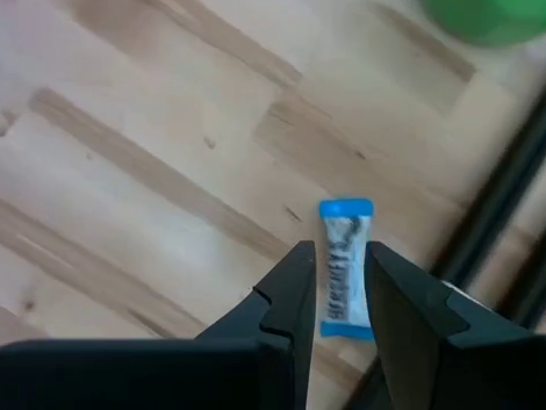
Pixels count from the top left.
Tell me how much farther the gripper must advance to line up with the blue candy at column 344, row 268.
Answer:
4.4 inches ahead.
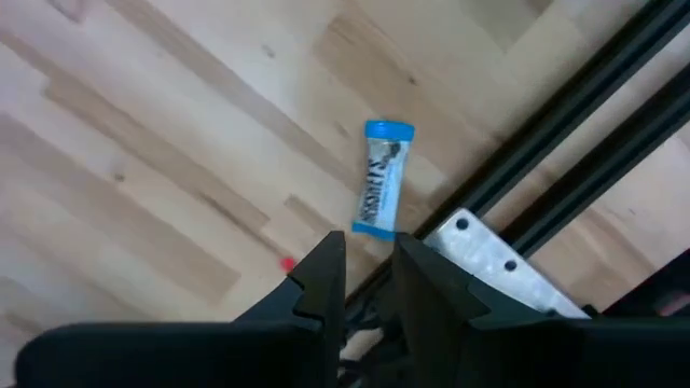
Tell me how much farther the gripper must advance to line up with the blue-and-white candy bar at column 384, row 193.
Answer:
5.7 inches ahead.
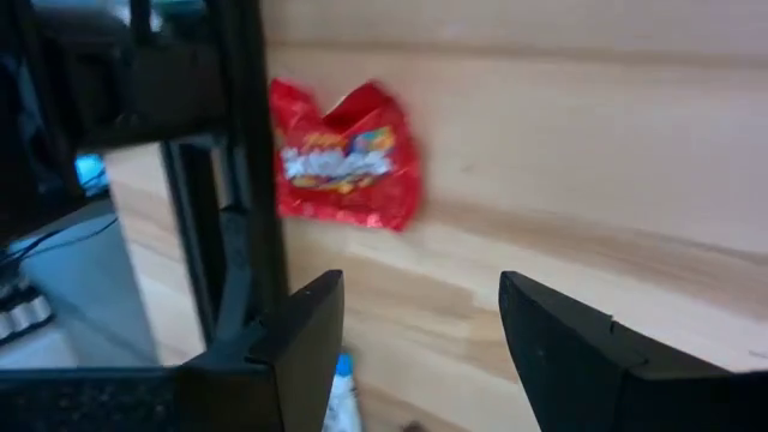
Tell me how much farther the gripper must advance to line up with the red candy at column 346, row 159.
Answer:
2.7 inches ahead.
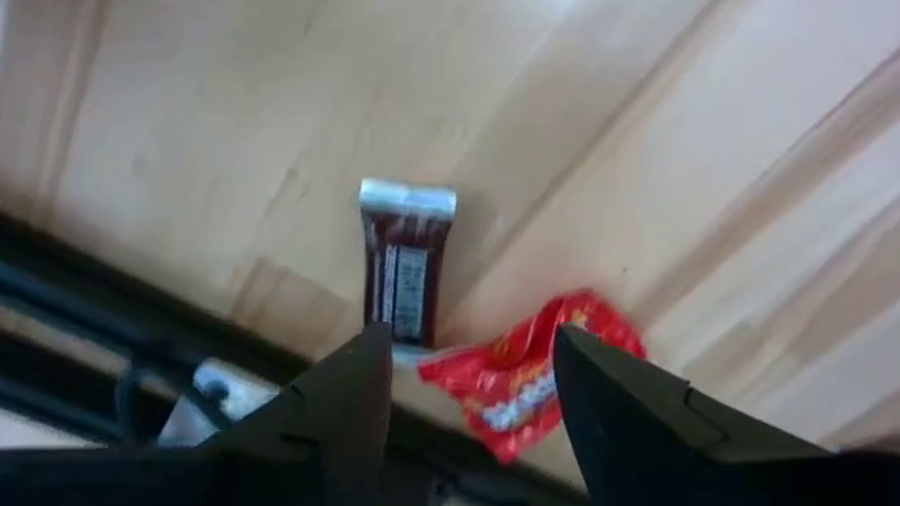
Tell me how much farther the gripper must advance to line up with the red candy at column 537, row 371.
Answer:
2.3 inches ahead.
